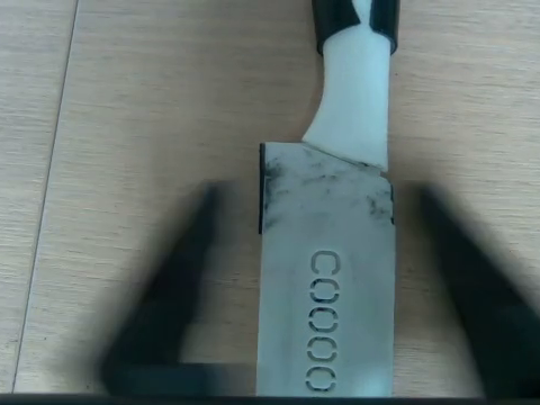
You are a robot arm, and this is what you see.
Q: What distance is the surface at (176, 151) from the camera at? Answer in inches.
A: about 5.8 inches
Q: What is the depth value of the surface at (348, 28)? Answer in inches.
A: about 5.0 inches
Q: The surface at (146, 74) and the surface at (424, 333): which is further from the camera?
A: the surface at (146, 74)
Q: Depth reading at the surface at (86, 174)? Answer in inches.
A: about 5.8 inches
Q: the depth at the surface at (84, 253)? Answer in inches.
A: about 5.6 inches
Q: Is the camera more than 9 inches away from the surface at (56, 344)?
A: nope
